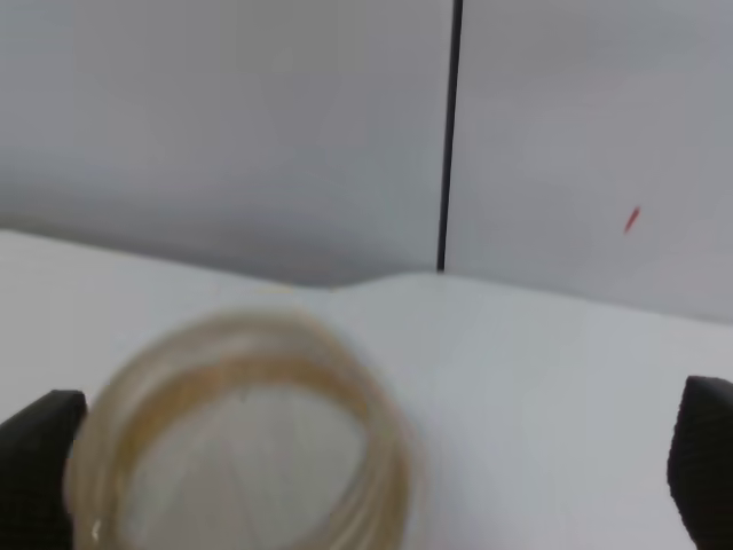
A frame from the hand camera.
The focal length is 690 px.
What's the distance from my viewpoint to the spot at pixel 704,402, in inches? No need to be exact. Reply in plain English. The spot at pixel 704,402 has a depth from the camera of 4 in.
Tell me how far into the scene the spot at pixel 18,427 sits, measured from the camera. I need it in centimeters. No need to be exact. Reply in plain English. The distance between the lens and the spot at pixel 18,427 is 10 cm.
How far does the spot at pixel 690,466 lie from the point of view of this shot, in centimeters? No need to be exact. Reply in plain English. The spot at pixel 690,466 appears at a camera distance of 11 cm.
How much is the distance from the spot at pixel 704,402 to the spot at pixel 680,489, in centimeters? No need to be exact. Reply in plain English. The direct distance between the spot at pixel 704,402 and the spot at pixel 680,489 works out to 2 cm.
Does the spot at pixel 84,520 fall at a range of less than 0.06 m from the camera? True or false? false
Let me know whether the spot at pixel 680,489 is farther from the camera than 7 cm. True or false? true
